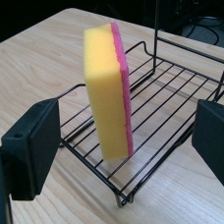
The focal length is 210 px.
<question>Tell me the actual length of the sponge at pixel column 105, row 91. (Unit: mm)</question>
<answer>123</answer>
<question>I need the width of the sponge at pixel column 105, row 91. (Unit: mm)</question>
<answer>29</answer>
